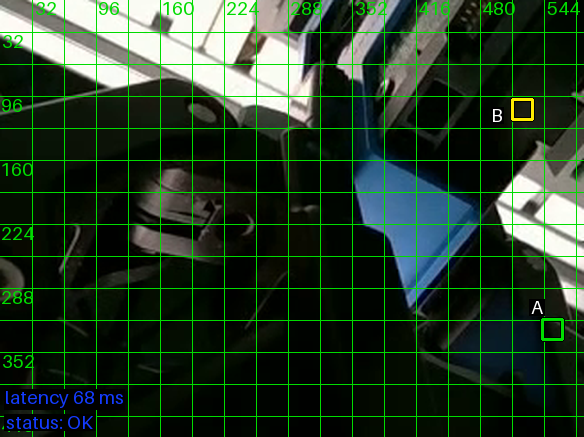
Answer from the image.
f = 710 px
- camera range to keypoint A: 10.1 centimeters
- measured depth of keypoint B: 11.5 centimeters
